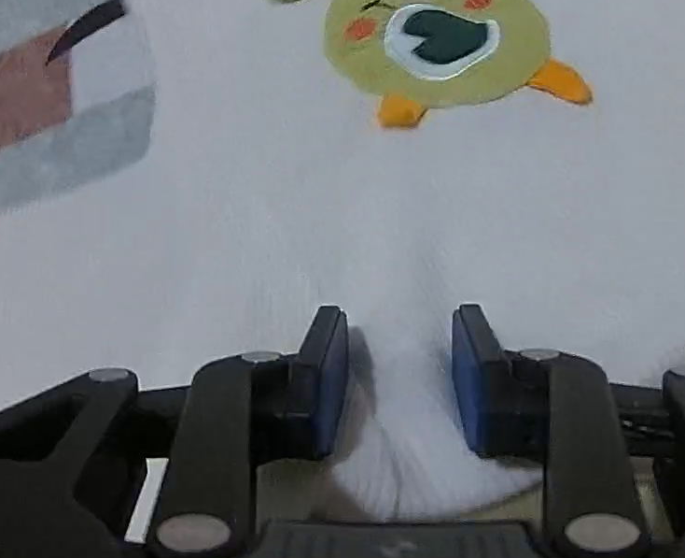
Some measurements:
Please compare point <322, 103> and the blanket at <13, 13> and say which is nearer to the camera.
point <322, 103>

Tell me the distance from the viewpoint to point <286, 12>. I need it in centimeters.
30.0

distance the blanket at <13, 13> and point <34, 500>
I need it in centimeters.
37.8

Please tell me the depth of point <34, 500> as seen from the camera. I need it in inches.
2.7

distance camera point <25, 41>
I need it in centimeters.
34.9

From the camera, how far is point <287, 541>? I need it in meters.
0.066

